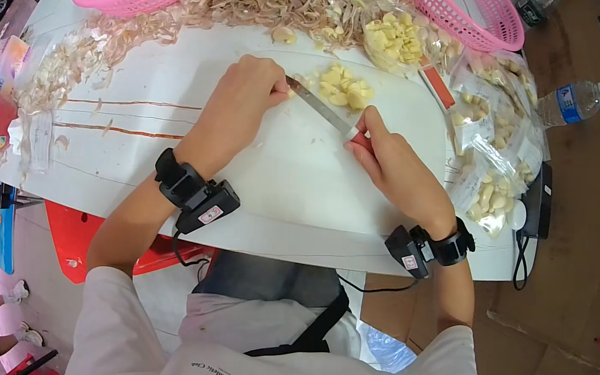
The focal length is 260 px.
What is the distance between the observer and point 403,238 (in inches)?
10.62

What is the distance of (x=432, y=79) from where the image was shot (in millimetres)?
321

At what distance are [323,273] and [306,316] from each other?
0.340 ft

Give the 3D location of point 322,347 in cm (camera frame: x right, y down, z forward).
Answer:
(4.1, 23.9, 34.2)

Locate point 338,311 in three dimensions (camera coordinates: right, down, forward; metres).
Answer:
(0.074, 0.219, 0.426)

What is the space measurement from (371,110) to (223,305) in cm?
36.0

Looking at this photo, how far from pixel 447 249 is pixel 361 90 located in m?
0.209

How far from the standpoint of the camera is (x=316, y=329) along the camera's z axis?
14.78 inches

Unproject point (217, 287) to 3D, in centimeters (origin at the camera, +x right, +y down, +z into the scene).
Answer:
(-13.7, 17.1, 40.6)

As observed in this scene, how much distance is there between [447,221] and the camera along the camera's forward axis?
0.765 feet

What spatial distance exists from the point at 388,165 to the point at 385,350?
1.066 m

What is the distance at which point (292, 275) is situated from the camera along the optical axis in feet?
1.476

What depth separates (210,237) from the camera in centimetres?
28.1

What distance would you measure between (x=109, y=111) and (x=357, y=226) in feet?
1.187

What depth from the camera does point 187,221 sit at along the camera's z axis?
251 millimetres

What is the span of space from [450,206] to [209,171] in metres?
0.242

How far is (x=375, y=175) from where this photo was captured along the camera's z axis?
0.259m

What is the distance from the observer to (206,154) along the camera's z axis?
213 mm
